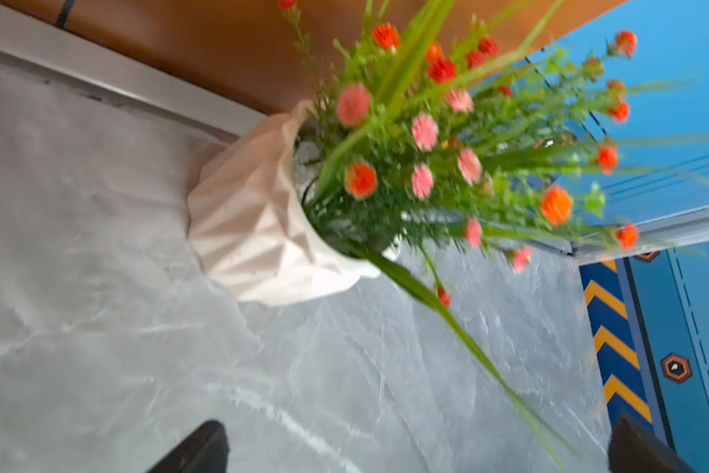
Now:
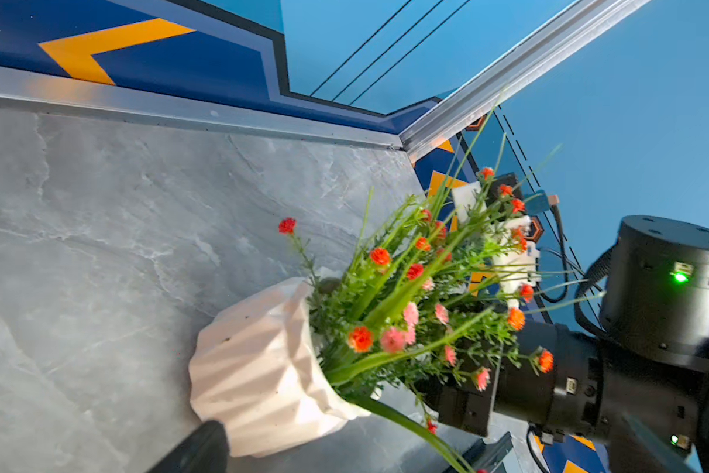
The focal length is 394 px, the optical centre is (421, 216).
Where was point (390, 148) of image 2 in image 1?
[562, 253]
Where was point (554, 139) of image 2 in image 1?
out of view
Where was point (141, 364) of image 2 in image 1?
[457, 392]
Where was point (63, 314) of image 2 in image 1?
[435, 347]
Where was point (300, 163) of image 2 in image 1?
hidden
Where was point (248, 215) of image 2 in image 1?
[499, 299]
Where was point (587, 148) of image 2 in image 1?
out of view
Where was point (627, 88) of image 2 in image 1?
out of view
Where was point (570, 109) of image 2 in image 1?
out of view
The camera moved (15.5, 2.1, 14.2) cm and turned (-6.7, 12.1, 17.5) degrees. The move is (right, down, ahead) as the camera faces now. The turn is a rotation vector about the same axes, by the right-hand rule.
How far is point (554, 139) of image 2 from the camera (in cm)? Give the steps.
In image 1: out of view, so can't triangulate
Depth: about 61.5 cm
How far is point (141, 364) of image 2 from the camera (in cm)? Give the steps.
In image 1: (457, 392)
Lens distortion: small, but non-square pixels can throw off triangulation
Depth: about 22.6 cm
